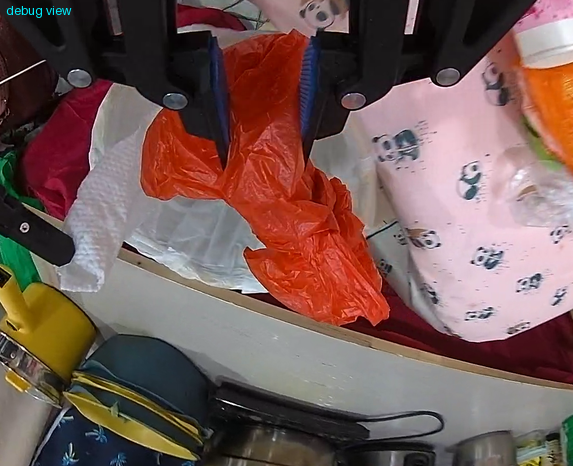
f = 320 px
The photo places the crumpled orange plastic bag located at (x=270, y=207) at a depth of 11.1cm.
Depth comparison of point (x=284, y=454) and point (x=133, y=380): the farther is point (x=284, y=454).
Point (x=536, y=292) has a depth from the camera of 27.9cm.
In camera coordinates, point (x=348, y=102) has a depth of 7.9cm.
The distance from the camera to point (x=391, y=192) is 24.4cm.
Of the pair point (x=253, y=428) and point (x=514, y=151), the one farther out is point (x=253, y=428).
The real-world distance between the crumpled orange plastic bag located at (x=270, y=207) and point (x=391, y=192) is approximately 16.3cm.
